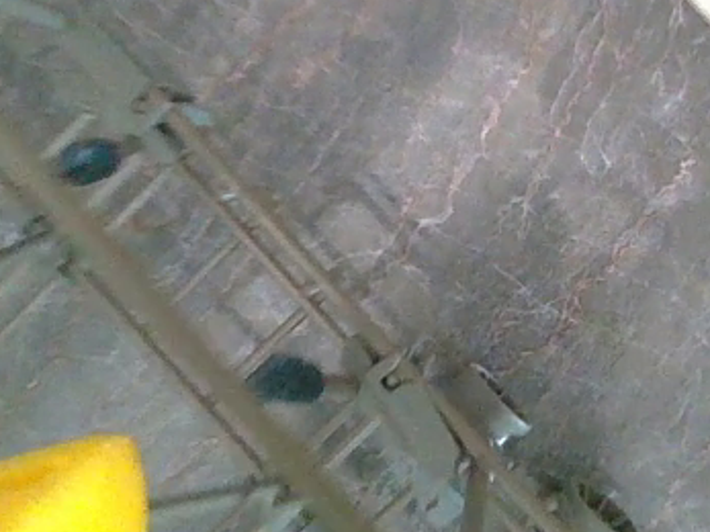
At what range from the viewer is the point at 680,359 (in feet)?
0.819

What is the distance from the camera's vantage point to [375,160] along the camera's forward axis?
266 mm

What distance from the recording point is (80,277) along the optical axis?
0.939 ft

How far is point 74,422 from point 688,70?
0.237m

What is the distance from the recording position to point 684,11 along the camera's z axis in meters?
0.242

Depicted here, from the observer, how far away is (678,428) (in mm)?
251

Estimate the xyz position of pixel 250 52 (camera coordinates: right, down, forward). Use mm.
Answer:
(-35, -73, 272)

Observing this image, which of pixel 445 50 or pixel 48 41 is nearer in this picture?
pixel 445 50

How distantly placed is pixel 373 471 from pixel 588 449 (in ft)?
0.231

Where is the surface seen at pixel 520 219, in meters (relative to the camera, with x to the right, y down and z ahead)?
(0.054, -0.015, 0.257)

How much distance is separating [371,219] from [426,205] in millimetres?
19

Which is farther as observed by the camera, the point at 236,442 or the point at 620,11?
the point at 236,442

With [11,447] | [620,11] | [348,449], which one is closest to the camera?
[620,11]

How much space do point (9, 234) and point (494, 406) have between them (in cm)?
17.7

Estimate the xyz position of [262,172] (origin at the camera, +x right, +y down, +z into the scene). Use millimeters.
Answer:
(-30, -32, 274)

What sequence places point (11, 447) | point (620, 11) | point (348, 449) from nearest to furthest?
point (620, 11)
point (348, 449)
point (11, 447)

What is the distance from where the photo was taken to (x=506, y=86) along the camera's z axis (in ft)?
0.837

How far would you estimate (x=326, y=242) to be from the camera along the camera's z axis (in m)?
0.271

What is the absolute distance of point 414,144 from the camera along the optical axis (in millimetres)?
263

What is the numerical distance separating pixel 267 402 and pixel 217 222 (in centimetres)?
6.2

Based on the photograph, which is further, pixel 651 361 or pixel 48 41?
pixel 48 41

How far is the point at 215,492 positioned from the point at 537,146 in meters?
0.157

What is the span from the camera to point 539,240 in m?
0.257
